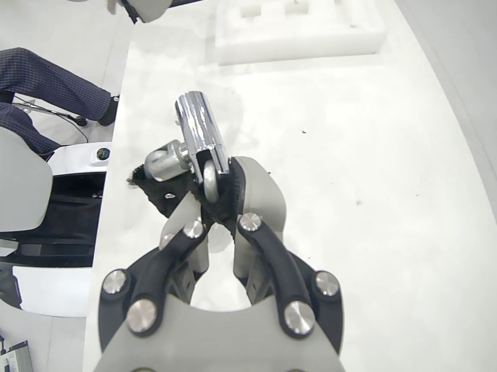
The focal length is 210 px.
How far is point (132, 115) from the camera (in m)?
0.42
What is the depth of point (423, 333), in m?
0.22
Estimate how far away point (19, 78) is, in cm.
82.4
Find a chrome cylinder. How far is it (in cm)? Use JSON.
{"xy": [199, 126], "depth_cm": 9.6}
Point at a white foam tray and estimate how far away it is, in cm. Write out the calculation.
Location: (297, 16)
Edge pixels: (216, 21), (376, 8)
Apparent size = sqrt((376 - 216)^2 + (21 - 8)^2) = 161 px
Real size: about 29.7 cm
Distance from the camera = focal length * real size / apparent size = 210 * 29.7 / 161 = 38.7 cm
